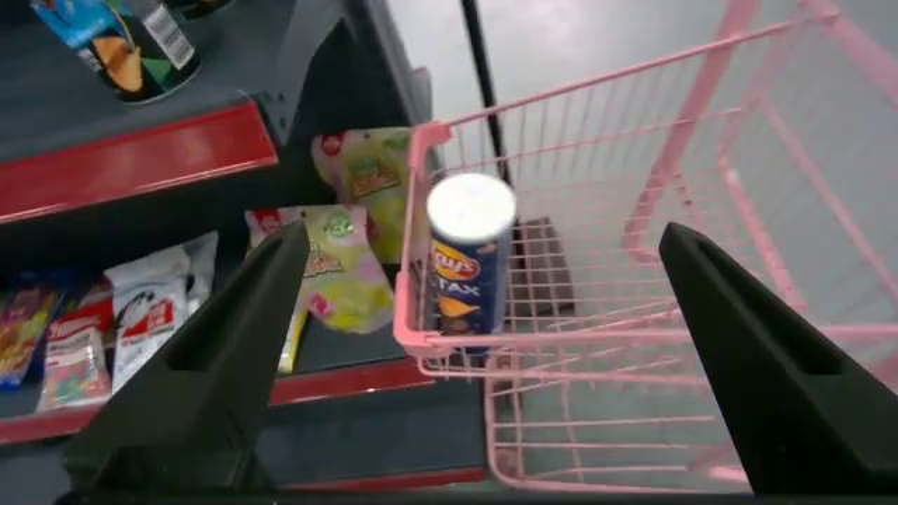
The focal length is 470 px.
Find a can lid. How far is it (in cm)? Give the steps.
Pixel: (472, 208)
Edges: (427, 208), (515, 208)
Span in the image = 515 - 427 = 88 px
Physical span ≈ 6.8 cm
Distance = focal length · physical span / span in the image = 470 · 6.8 / 88 = 36.3 cm
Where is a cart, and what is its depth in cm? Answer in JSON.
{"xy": [744, 160], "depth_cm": 141.2}
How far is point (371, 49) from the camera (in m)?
0.59
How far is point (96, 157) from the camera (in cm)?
33.3
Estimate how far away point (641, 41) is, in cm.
186.5
